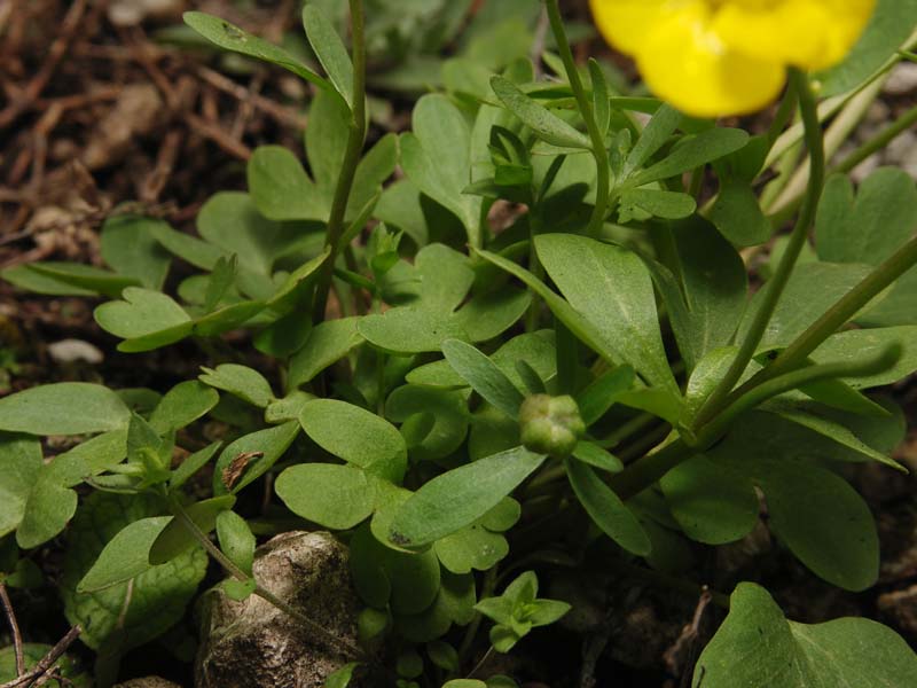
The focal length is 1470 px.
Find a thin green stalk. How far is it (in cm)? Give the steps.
Location: (786, 258)
Edges: (697, 427), (804, 72)
Span in the image = √((804 − 697)² + (427 − 72)²) = 371 px
True span ≈ 4.3 cm
Distance = focal length × true span ÷ span in the image = 1470 × 4.3 ÷ 371 = 17.0 cm
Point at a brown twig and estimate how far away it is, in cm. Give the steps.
Location: (251, 98)
Edges: (197, 70), (305, 125)
Span in the image = √((305 − 197)² + (125 − 70)²) = 121 px
True span ≈ 2.4 cm
Distance = focal length × true span ÷ span in the image = 1470 × 2.4 ÷ 121 = 29.2 cm
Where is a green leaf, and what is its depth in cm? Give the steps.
Location: (806, 499)
Edges: (739, 419), (872, 584)
Span in the image = √((872 − 739)² + (584 − 419)²) = 212 px
True span ≈ 2.9 cm
Distance = focal length × true span ÷ span in the image = 1470 × 2.9 ÷ 212 = 20.1 cm
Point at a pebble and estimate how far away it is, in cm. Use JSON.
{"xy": [75, 352], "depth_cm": 24.9}
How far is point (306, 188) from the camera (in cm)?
23.6
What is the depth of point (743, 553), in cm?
22.5
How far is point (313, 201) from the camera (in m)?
0.235
